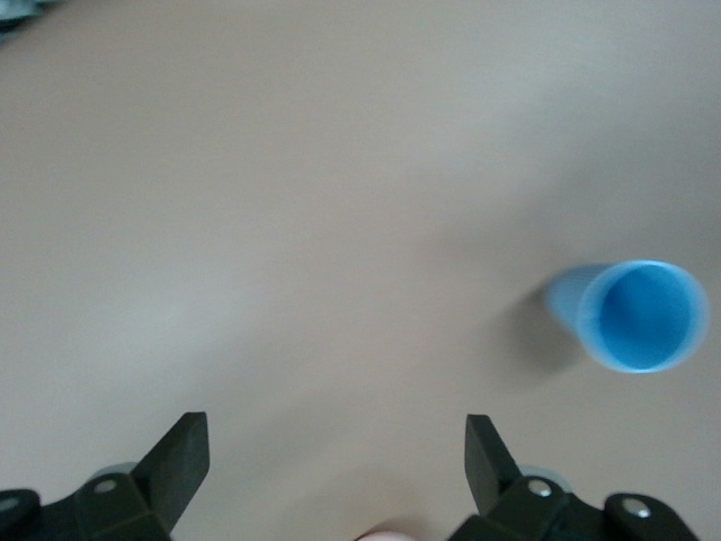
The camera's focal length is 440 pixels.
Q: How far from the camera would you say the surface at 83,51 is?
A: 406 mm
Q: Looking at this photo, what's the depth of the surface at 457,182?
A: 409 mm
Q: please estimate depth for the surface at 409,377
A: 429 mm
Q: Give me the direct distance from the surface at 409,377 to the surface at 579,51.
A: 341 mm
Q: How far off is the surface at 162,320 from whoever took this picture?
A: 431 mm
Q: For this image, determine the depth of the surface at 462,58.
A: 397 mm
